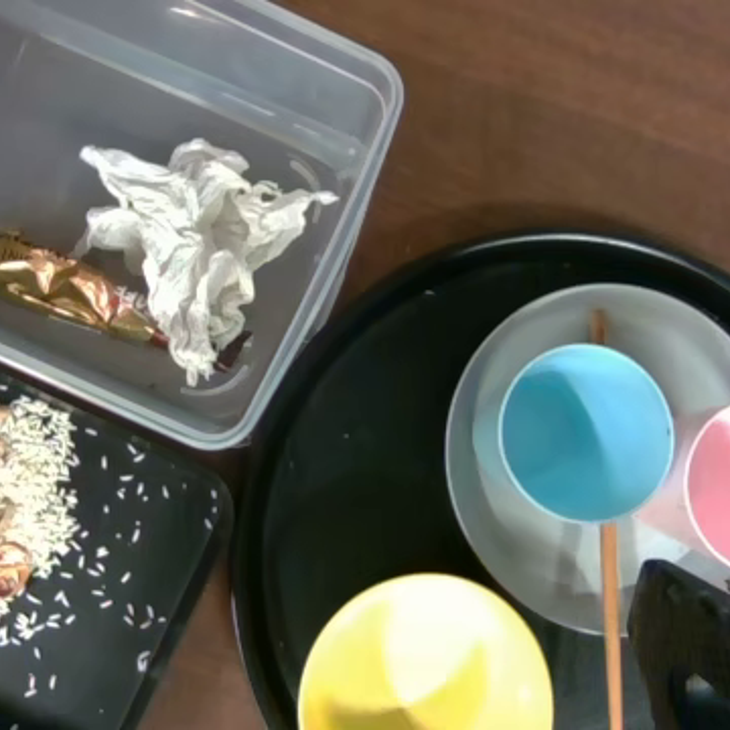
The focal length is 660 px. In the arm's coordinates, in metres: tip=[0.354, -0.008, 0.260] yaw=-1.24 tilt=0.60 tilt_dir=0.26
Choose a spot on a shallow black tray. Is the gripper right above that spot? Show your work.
Shallow black tray: at (349, 526)
Where the gripper would land: (290, 500)
Error right in the picture ≈ 0.032 m
Error up in the picture ≈ -0.014 m
Picture right, in the arm's axes = (cos(yaw), sin(yaw)) = (cos(-1.24), sin(-1.24)) = (0.325, -0.946)
Picture up, in the arm's axes = (-sin(yaw), cos(yaw)) = (0.946, 0.325)
Move = error right × picture right + error up × picture up = 0.032 × (0.325, -0.946) + (-0.014) × (0.946, 0.325) = (-0.003, -0.035) m
New position = tip + move = (0.354, -0.008) + (-0.003, -0.035) = (0.351, -0.043) m
Length of the move = √((-0.003)² + (-0.035)²) = 0.035 m
Lined up (within 0.02 m)? 0.035 ≥ 0.02, so no
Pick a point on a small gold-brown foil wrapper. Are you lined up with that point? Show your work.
Small gold-brown foil wrapper: at (43, 280)
Where the gripper would land: (290, 500)
Error right in the picture ≈ -0.130 m
Error up in the picture ≈ 0.112 m
Picture right, in the arm's axes = (cos(yaw), sin(yaw)) = (cos(-1.24), sin(-1.24)) = (0.325, -0.946)
Picture up, in the arm's axes = (-sin(yaw), cos(yaw)) = (0.946, 0.325)
Move = error right × picture right + error up × picture up = -0.130 × (0.325, -0.946) + 0.112 × (0.946, 0.325) = (0.064, 0.159) m
New position = tip + move = (0.354, -0.008) + (0.064, 0.159) = (0.418, 0.151) m
Length of the move = √(0.064² + 0.159²) = 0.171 m
Lined up (within 0.02 m)? 0.171 ≥ 0.02, so no
